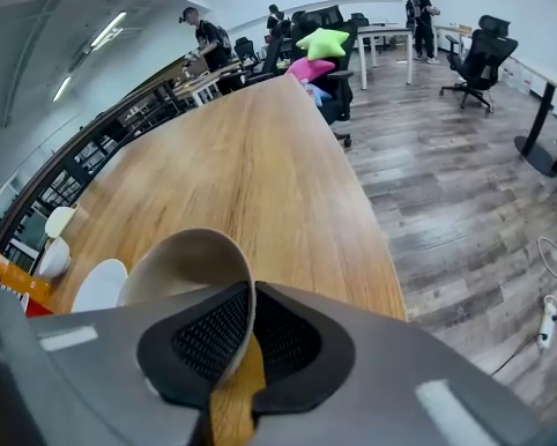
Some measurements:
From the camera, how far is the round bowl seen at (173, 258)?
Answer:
Approximately 0.13 metres.
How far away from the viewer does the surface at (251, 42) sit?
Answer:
It's 3.17 metres away.
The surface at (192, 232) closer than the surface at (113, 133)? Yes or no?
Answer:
yes
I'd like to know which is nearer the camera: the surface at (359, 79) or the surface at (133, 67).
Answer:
The closer one is the surface at (359, 79).
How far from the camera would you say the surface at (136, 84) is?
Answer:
The camera is 3.50 metres from the surface at (136, 84).
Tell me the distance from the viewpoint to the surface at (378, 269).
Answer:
Looks like 0.13 metres.
